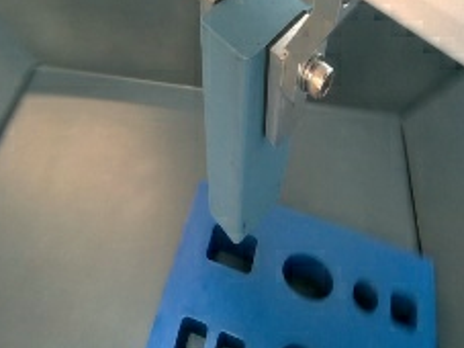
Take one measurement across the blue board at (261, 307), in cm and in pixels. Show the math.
True span ~ 23.7 cm
Edge pixels: (160, 307), (434, 307)
Apparent span = 434 - 160 = 274 px
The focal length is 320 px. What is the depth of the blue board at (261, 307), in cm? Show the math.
Distance = focal length * true span / apparent span = 320 * 23.7 / 274 = 27.7 cm
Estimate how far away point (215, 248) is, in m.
0.33
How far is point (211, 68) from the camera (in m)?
0.13
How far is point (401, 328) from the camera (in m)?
0.27
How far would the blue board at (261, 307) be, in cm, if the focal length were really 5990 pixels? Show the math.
Distance = focal length * true span / apparent span = 5990 * 23.7 / 274 = 518.1 cm
